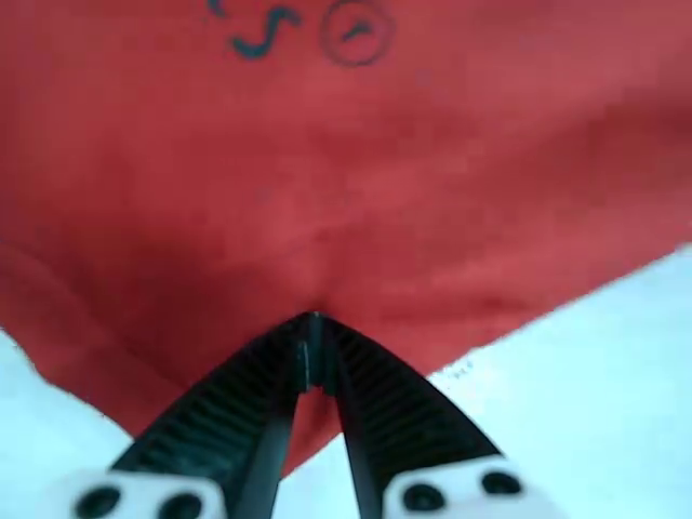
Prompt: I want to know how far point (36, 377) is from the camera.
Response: 13.4 centimetres

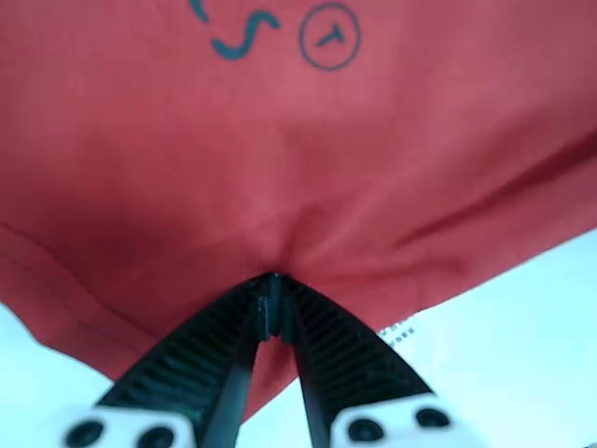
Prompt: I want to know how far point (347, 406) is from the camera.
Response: 8.2 centimetres

